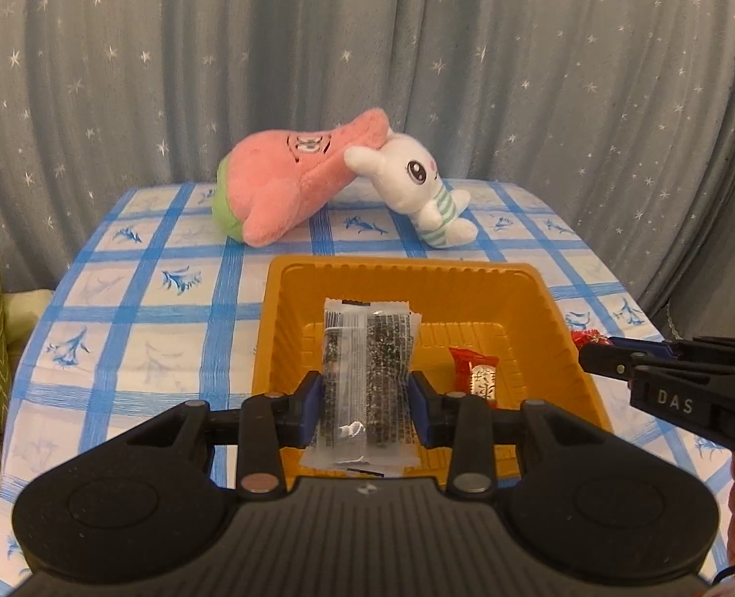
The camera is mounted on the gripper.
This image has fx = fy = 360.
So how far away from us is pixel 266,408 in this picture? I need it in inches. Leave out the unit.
3.7
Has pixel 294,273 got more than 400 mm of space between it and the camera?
no
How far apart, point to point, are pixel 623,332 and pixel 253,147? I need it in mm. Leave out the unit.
537
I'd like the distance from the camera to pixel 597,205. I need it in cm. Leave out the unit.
92.0
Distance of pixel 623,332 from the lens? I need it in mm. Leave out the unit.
399
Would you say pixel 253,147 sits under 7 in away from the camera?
no
